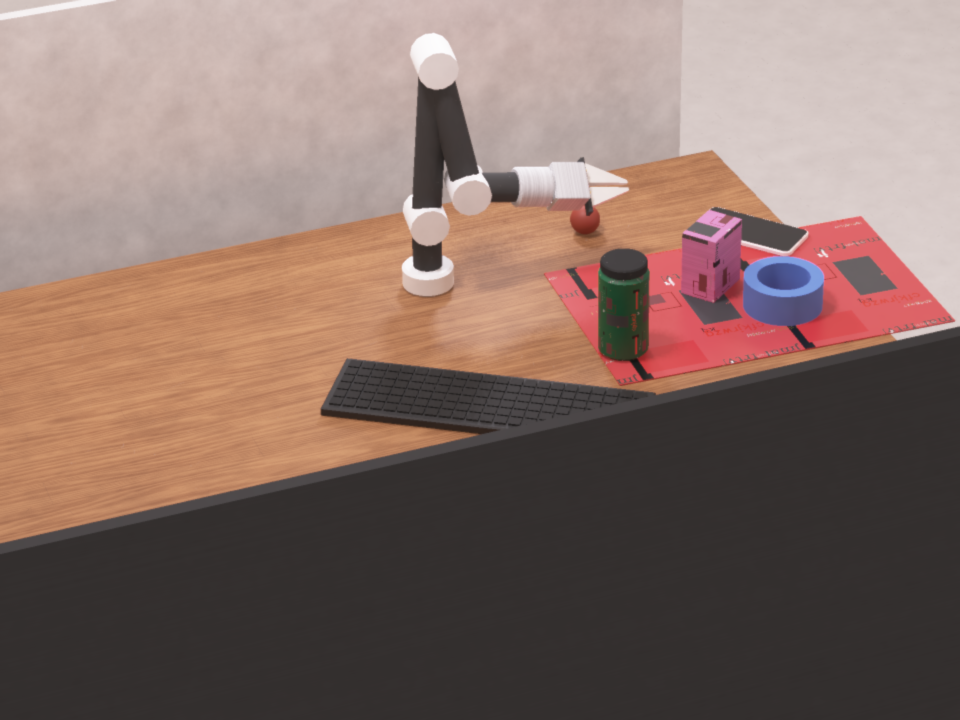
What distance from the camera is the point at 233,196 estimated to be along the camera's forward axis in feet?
14.181

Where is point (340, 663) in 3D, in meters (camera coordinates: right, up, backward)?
(-0.165, -0.360, -3.341)

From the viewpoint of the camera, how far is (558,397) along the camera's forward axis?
12.449 feet

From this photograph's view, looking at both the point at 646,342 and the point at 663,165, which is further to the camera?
the point at 663,165

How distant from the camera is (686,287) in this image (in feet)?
13.242

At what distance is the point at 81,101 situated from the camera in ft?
13.613

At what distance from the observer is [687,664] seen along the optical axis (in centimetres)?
354.5

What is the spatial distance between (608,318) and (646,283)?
7.2cm

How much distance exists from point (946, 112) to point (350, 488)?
134.78 inches

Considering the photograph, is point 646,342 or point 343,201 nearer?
point 646,342

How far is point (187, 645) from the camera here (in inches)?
127.76

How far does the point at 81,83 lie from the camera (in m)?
4.135

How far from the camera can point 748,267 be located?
13.157 feet

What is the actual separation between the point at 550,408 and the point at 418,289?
0.371 metres

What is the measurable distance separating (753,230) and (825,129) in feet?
7.094

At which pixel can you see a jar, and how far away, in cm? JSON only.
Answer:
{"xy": [623, 304], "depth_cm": 384.0}

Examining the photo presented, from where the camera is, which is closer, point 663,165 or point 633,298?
point 633,298

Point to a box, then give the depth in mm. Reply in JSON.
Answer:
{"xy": [711, 256], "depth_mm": 3984}

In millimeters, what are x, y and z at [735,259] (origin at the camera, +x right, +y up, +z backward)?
(366, 144, -4044)
